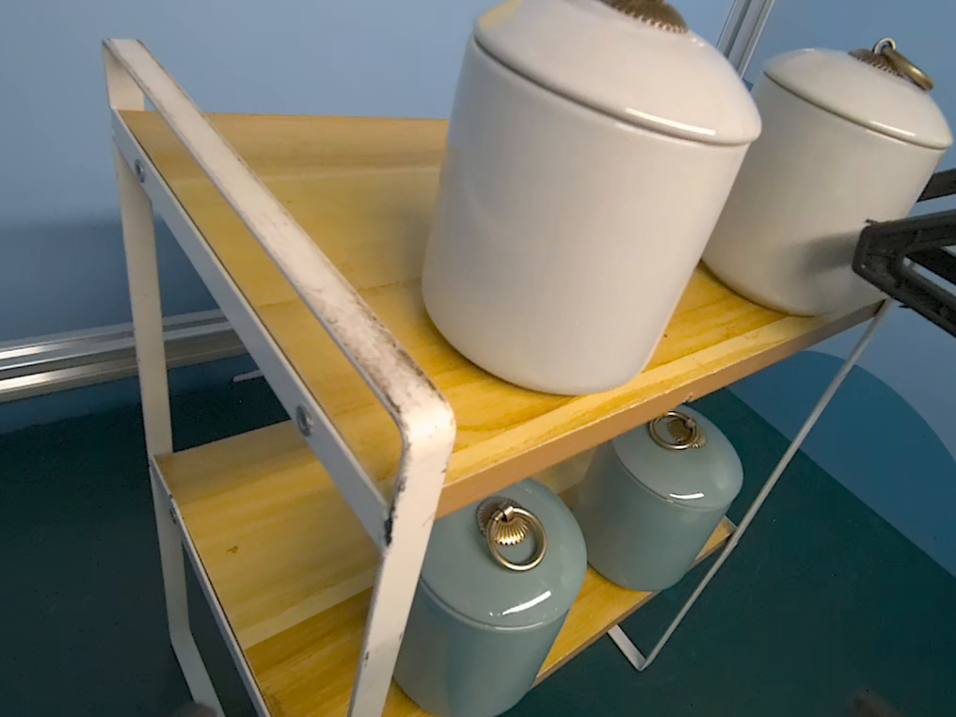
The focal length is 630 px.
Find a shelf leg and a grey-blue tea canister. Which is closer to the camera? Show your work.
Shelf leg: at (632, 657), depth ≈ 49.4 cm
Grey-blue tea canister: at (664, 480), depth ≈ 30.4 cm
Comparison: 30.4 < 49.4
Closer: grey-blue tea canister
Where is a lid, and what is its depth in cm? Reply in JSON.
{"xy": [595, 40], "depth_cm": 13.3}
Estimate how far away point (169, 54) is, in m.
0.44
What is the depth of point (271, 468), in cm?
34.1
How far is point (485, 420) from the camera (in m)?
0.16
